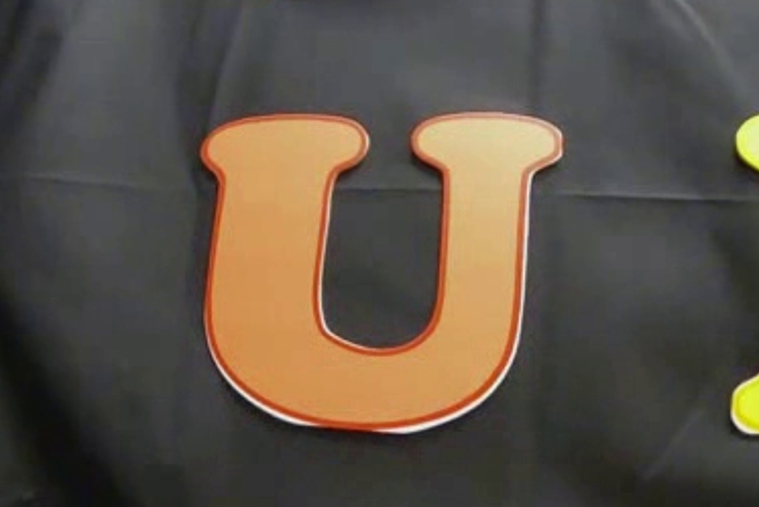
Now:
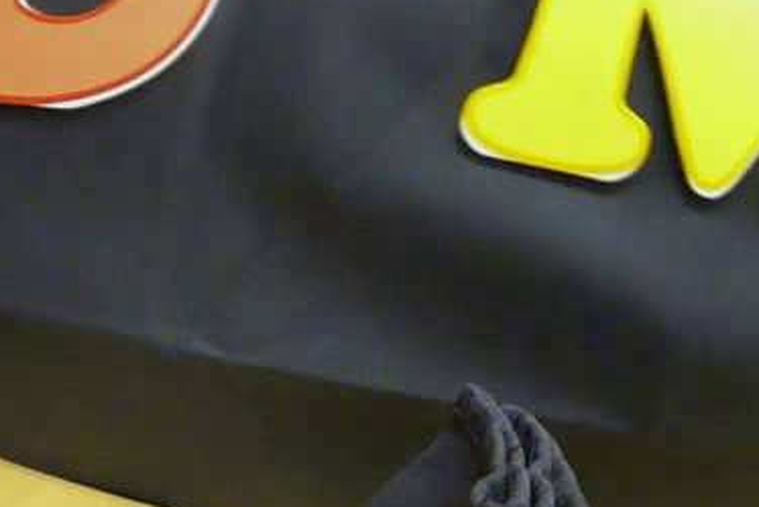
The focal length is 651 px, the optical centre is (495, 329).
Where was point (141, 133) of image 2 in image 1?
[471, 446]
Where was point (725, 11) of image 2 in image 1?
out of view
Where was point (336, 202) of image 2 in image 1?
[652, 482]
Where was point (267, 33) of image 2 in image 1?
[570, 354]
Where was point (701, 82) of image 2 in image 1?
out of view
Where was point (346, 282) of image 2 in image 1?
out of view
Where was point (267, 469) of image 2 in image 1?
out of view
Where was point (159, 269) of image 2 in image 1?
out of view
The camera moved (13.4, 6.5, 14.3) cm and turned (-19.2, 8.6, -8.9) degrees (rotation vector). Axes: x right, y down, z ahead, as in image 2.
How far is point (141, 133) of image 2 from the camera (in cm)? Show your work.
Same point in image 1: (471, 446)
Lens distortion: too large to triangulate
Estimated depth ≈ 35.4 cm
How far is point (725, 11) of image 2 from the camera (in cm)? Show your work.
Same point in image 1: out of view, so can't triangulate
Estimated depth ≈ 36.9 cm
